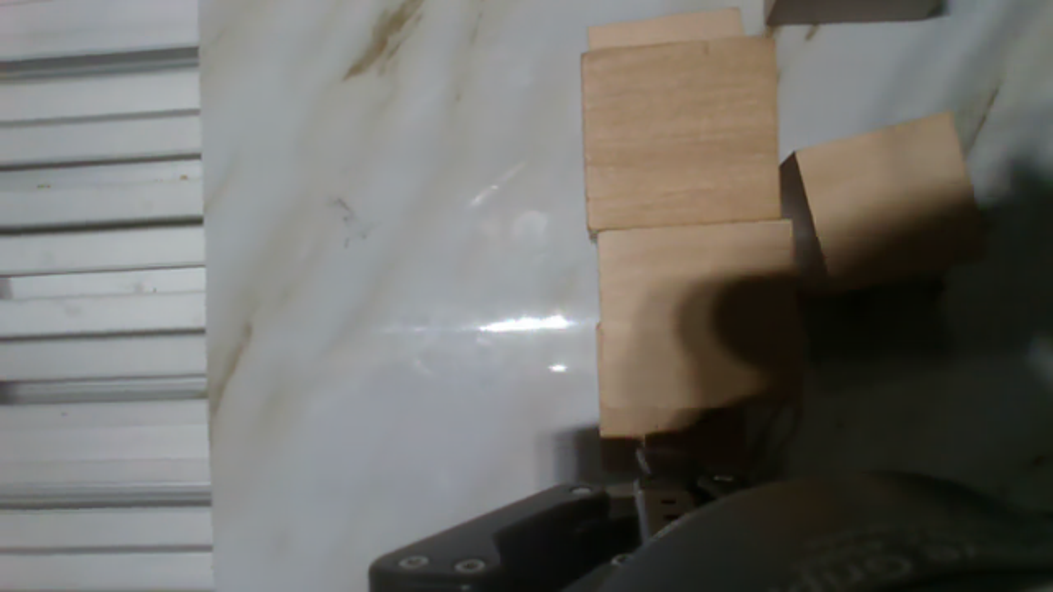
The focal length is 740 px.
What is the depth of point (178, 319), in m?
0.311
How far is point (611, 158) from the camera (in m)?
0.195
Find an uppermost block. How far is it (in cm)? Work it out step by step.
Location: (681, 109)
Endpoints: (584, 139), (776, 127)
Size in pixels = sqrt((776 - 584)**2 + (139 - 127)**2) = 192 px
Physical size ~ 4.9 cm
Depth = focal length * physical size / size in pixels = 740 * 4.9 / 192 = 18.9 cm
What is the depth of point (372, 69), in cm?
30.3
